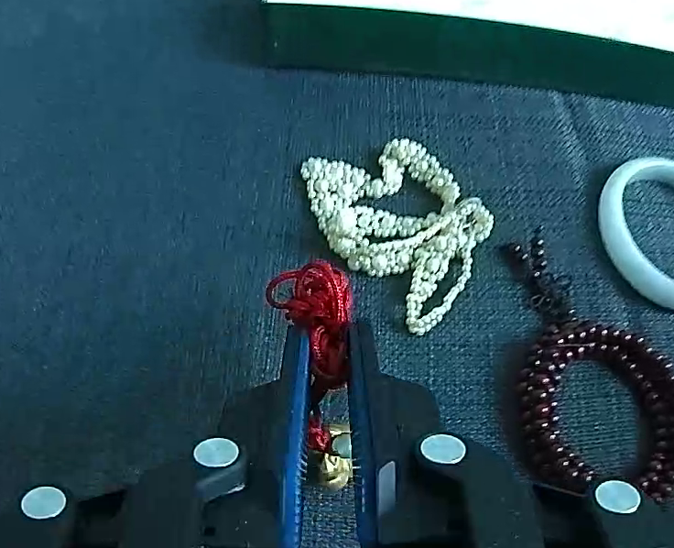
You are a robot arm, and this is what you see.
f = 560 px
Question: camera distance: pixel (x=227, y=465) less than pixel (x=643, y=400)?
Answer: Yes

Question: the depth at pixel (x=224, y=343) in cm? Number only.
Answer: 17.7

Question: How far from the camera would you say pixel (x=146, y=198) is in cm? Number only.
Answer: 20.0

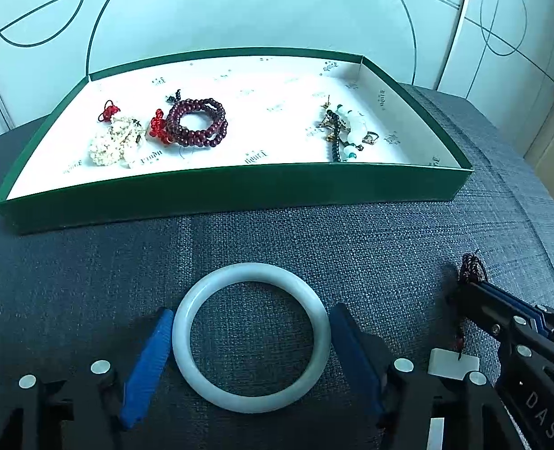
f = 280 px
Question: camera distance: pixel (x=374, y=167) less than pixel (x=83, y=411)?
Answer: No

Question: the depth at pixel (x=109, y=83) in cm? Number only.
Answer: 24.6

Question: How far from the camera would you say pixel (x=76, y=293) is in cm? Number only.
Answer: 11.8

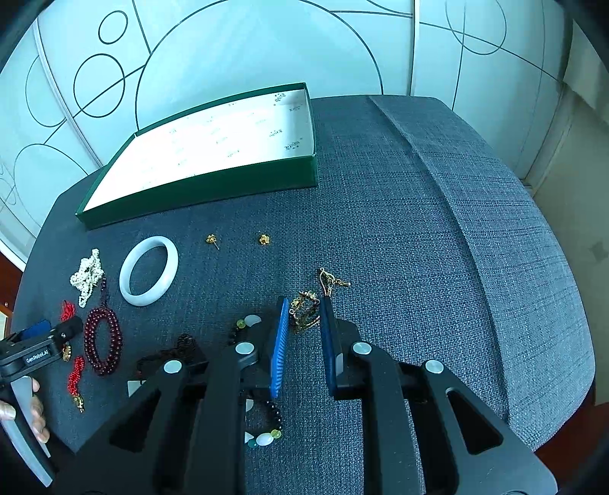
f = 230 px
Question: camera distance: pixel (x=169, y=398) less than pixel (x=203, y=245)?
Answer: Yes

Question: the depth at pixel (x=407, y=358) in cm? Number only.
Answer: 12.2

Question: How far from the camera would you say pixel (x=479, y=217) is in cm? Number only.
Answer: 17.1

